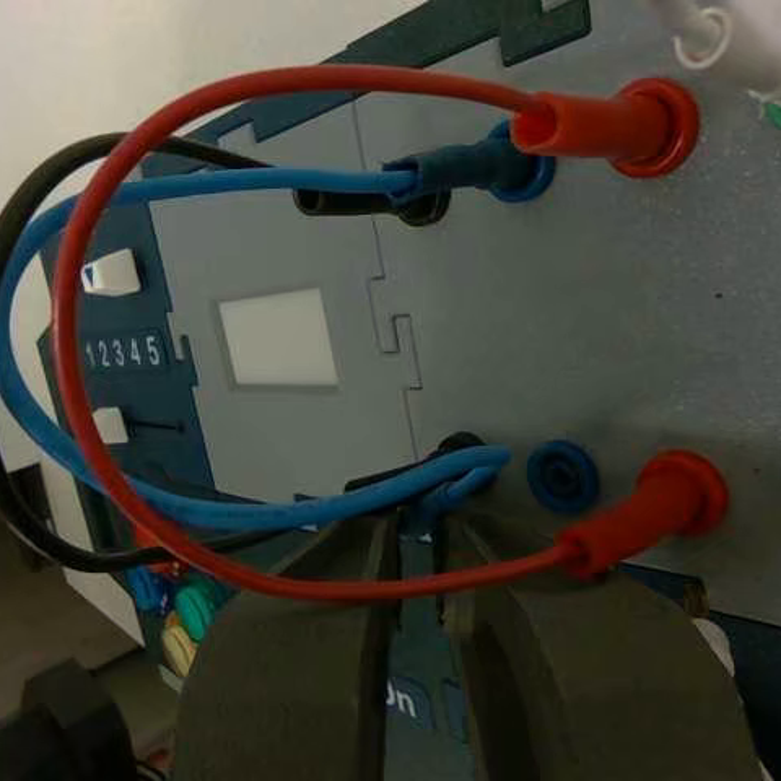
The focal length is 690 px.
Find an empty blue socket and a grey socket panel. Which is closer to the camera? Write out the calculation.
Empty blue socket: pixel (563, 475), depth ~ 12.7 cm
Grey socket panel: pixel (736, 300), depth ~ 9.9 cm
Compare the depths: 9.9 < 12.7
Answer: grey socket panel
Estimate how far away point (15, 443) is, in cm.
67.1
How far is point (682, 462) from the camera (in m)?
0.107
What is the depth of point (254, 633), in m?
0.075
